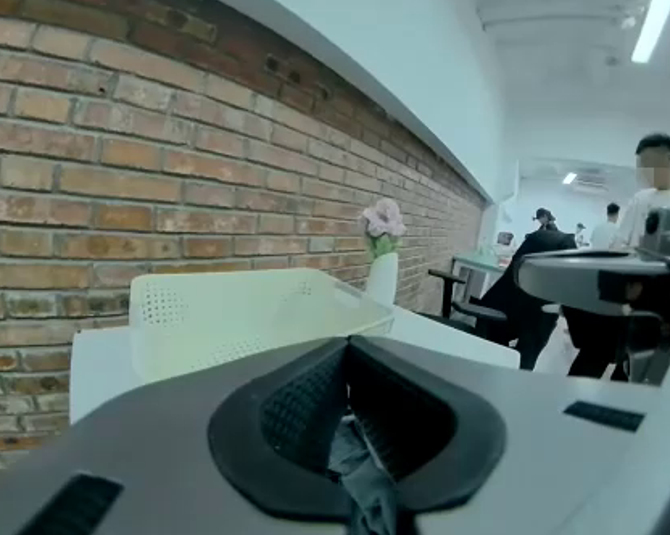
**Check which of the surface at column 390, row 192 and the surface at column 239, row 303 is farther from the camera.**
The surface at column 390, row 192

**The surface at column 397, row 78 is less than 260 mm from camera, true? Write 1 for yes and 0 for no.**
0

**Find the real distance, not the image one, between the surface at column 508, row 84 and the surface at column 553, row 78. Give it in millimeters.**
Approx. 627 mm

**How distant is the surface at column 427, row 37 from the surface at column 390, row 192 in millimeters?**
Approx. 678 mm

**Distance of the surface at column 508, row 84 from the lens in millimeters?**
Approx. 2252 mm

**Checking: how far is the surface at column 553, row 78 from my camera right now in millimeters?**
Approx. 1796 mm

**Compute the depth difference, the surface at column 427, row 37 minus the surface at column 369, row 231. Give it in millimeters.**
Approx. 100 mm

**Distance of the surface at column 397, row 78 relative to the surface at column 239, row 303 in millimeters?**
Approx. 770 mm

